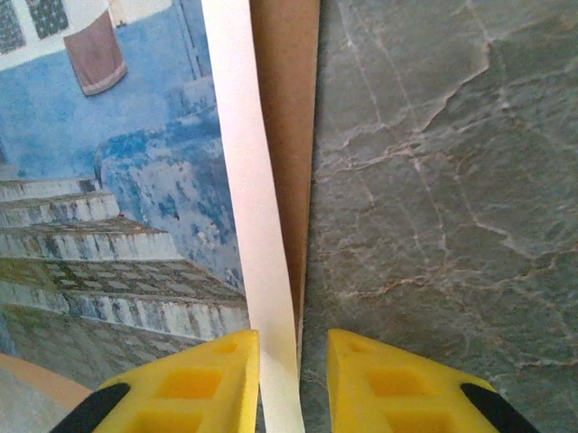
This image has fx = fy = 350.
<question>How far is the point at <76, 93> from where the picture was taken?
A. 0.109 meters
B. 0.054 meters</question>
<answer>A</answer>
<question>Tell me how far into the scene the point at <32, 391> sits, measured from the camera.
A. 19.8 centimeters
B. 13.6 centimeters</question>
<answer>A</answer>
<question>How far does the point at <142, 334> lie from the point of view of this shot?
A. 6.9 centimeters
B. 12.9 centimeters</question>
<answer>B</answer>
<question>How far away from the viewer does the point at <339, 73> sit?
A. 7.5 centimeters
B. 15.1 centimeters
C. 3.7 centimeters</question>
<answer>A</answer>
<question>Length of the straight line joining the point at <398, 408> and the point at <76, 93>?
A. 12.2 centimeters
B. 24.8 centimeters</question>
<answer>A</answer>
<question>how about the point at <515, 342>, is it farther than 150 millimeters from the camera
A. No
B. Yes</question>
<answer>A</answer>
